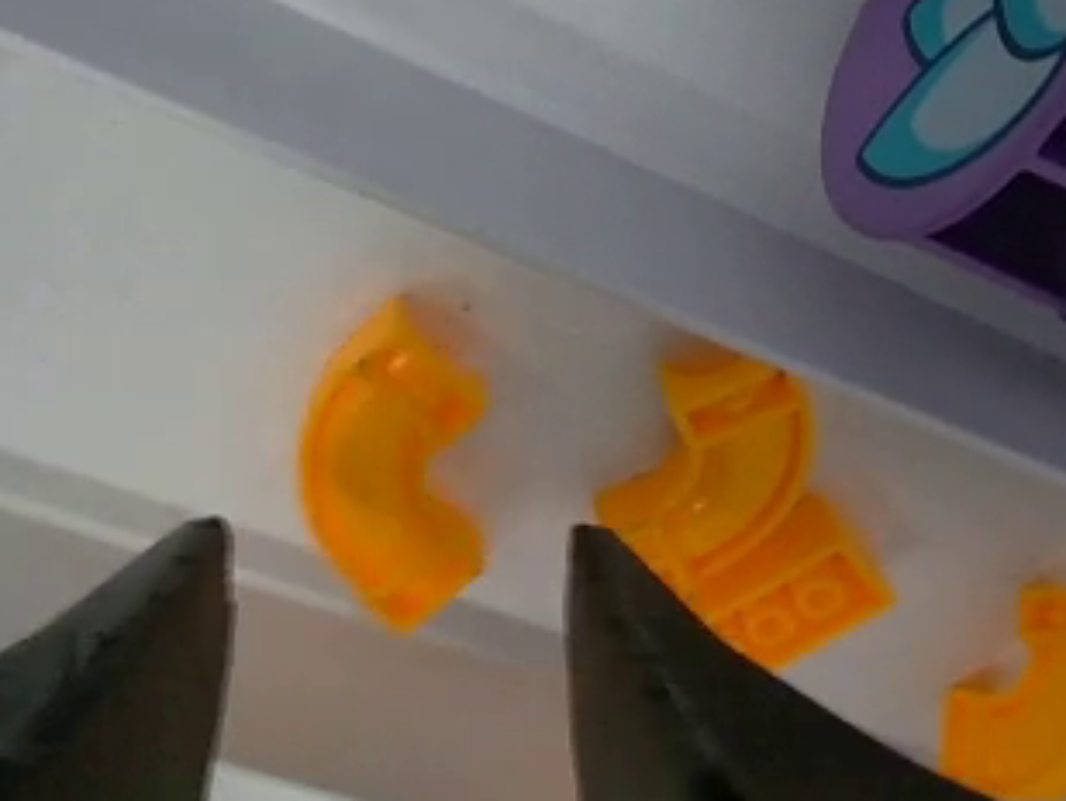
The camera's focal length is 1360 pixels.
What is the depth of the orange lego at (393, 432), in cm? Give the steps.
Real size: about 4.1 cm
Edge pixels: (393, 298), (393, 626)
Apparent size = 626 - 298 = 328 px
Depth = focal length * real size / apparent size = 1360 * 4.1 / 328 = 17.0 cm
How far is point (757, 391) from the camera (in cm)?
16.9
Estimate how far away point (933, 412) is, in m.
0.141
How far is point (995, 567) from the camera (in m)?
0.196
